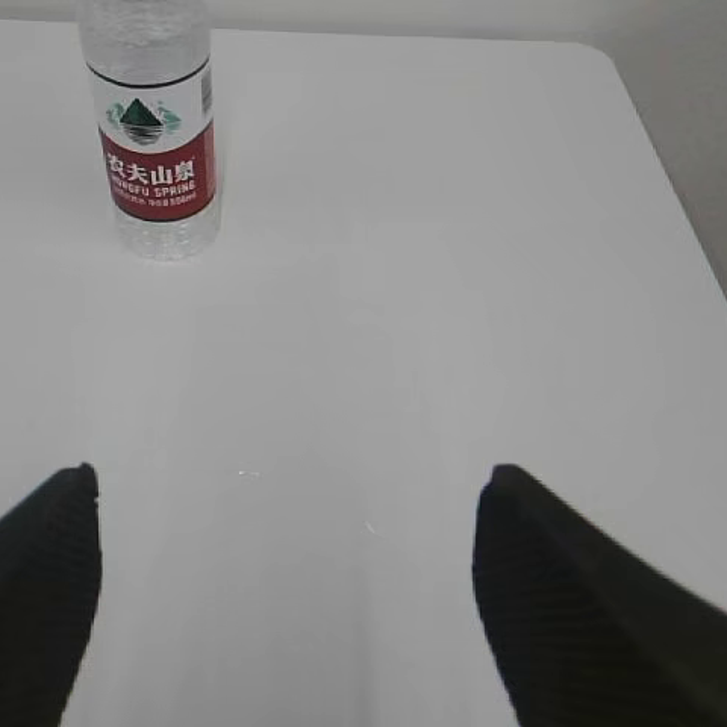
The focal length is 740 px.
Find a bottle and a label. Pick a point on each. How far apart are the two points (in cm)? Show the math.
Bottle: at (144, 46), depth ≈ 35.3 cm
Label: at (155, 127), depth ≈ 38.2 cm
Difference across the image ≈ 3.0 cm
Depth difference = 38.2 − 35.3 = 2.9 cm
Distance = √(difference across the image² + depth difference²) = √(3.0² + 2.9²) = 4.2 cm
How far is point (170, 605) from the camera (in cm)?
32.4
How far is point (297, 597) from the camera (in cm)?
32.8
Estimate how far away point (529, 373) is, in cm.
41.2
